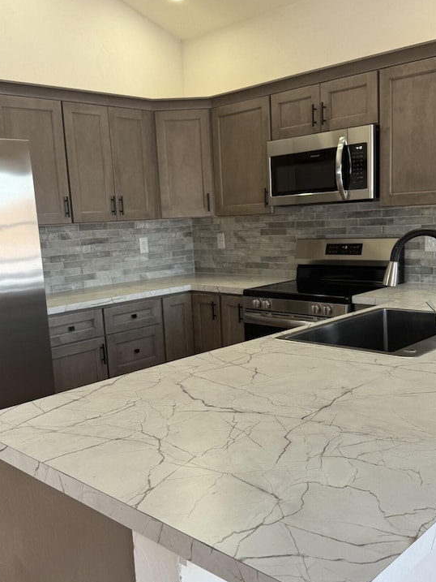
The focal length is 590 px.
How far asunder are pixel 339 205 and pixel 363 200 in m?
0.47

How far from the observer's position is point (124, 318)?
3.70 meters

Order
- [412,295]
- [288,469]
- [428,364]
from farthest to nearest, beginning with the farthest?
1. [412,295]
2. [428,364]
3. [288,469]

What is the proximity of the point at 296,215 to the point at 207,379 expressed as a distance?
269 cm

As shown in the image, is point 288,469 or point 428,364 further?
point 428,364

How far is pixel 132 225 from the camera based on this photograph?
4490 mm

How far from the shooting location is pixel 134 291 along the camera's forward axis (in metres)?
3.87

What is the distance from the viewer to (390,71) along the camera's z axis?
10.5 feet

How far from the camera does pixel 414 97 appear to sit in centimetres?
313

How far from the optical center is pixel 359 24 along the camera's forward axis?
3.55 metres

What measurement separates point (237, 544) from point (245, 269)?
3.77 m

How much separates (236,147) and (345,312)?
148cm

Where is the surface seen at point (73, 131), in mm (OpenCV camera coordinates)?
(-904, -992, 3718)

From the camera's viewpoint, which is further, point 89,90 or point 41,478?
point 89,90

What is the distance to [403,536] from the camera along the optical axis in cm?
78

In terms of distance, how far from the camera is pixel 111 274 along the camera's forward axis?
14.3ft

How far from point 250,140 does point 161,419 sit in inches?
116

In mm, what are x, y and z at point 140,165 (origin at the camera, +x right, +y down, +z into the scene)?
(-534, -865, 4092)

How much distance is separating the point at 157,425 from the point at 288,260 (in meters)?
3.07

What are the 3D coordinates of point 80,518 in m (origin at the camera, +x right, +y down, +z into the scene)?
(-0.28, 0.46, 1.17)

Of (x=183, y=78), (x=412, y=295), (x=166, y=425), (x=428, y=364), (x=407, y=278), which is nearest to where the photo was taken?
(x=166, y=425)

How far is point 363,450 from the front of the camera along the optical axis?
106cm

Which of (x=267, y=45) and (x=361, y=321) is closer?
(x=361, y=321)
